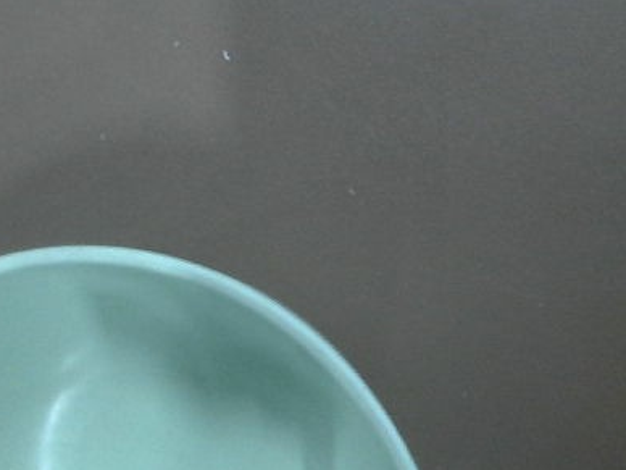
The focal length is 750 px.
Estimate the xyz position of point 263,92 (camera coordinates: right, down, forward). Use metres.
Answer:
(-0.013, -0.037, 0.190)

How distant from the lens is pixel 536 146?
18.3 cm

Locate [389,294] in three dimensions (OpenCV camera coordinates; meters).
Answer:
(0.019, 0.015, 0.190)

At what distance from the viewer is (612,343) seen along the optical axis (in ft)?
0.60

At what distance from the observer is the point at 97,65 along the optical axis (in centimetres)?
19.5

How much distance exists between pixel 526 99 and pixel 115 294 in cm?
11.2

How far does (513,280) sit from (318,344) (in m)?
0.05

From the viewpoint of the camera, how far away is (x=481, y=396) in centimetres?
18.9

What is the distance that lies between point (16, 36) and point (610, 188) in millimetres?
158

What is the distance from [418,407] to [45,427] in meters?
0.09

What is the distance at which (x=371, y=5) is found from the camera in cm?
18.5

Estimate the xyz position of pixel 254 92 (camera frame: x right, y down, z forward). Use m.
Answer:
(-0.015, -0.037, 0.190)

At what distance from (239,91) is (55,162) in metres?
0.05

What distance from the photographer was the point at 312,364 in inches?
7.54

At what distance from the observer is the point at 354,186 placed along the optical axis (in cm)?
18.9

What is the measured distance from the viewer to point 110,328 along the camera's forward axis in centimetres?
18.9

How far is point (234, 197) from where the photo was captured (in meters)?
0.19

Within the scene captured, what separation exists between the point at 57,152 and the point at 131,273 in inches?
1.64
